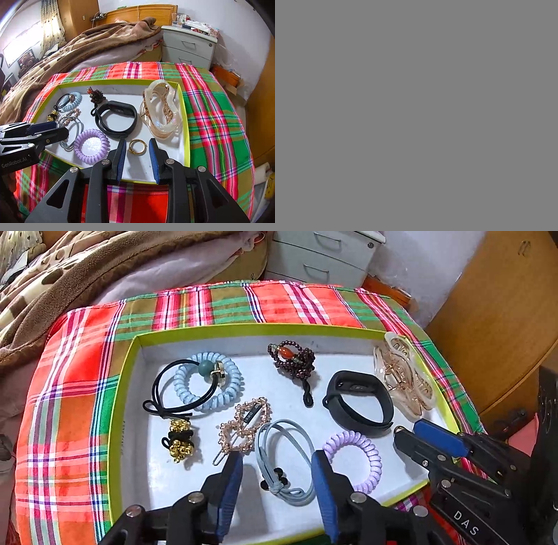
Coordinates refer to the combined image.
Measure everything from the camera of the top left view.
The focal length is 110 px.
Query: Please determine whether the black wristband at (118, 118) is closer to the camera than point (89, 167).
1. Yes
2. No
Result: 2. No
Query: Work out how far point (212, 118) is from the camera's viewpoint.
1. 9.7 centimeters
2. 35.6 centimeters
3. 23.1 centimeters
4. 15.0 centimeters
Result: 4. 15.0 centimeters
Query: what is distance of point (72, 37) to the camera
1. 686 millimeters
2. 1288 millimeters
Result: 2. 1288 millimeters
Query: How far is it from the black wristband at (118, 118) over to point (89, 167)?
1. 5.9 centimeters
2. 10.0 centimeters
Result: 2. 10.0 centimeters
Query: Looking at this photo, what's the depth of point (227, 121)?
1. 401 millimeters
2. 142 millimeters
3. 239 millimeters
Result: 2. 142 millimeters
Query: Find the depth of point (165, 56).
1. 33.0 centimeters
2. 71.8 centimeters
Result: 2. 71.8 centimeters
